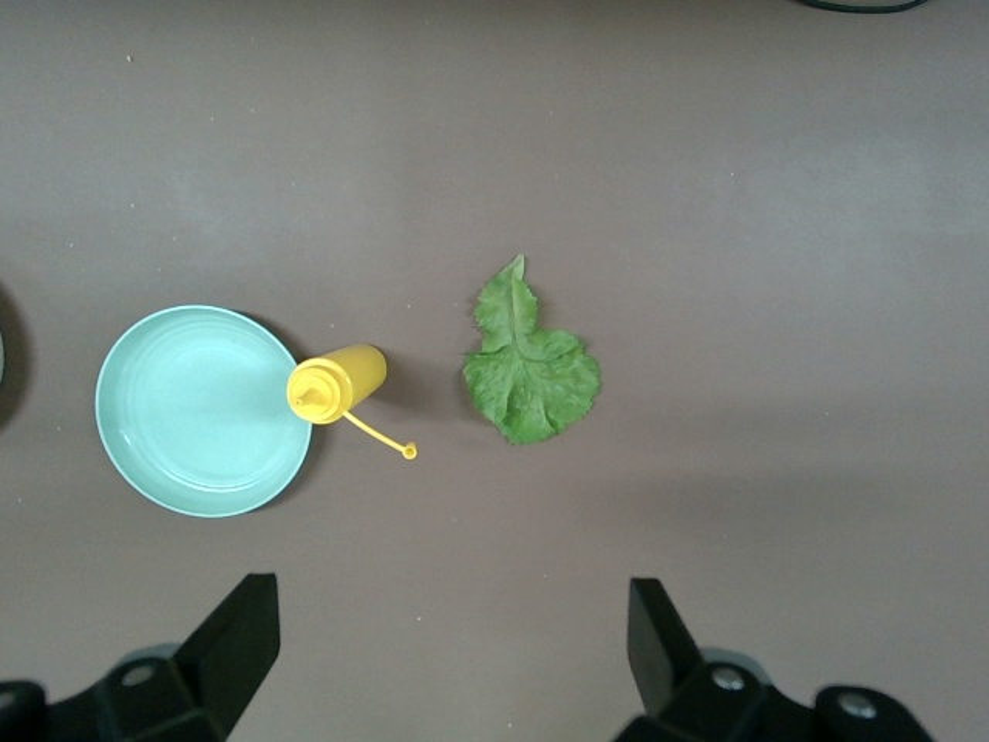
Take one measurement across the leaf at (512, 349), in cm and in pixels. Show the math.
Real size ≈ 14.5 cm
Edge pixels: (478, 301), (566, 427)
Size in pixels = √((566 - 478)² + (427 - 301)²) = 154 px
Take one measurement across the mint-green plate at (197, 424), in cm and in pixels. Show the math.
Real size ≈ 19.7 cm
Edge pixels: (175, 308), (225, 516)
Size in pixels = √((225 - 175)² + (516 - 308)²) = 214 px
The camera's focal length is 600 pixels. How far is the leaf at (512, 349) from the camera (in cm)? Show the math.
Depth = focal length · real size / size in pixels = 600 · 14.5 / 154 = 56.5 cm
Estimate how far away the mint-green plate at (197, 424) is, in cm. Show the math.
Depth = focal length · real size / size in pixels = 600 · 19.7 / 214 = 55.2 cm
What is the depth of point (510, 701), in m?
0.614
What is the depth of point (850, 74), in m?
0.524
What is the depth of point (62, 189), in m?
0.540
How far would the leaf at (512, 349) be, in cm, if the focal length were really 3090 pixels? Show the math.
Depth = focal length · real size / size in pixels = 3090 · 14.5 / 154 = 290.9 cm
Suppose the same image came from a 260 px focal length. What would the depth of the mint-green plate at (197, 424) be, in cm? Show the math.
Depth = focal length · real size / size in pixels = 260 · 19.7 / 214 = 23.9 cm
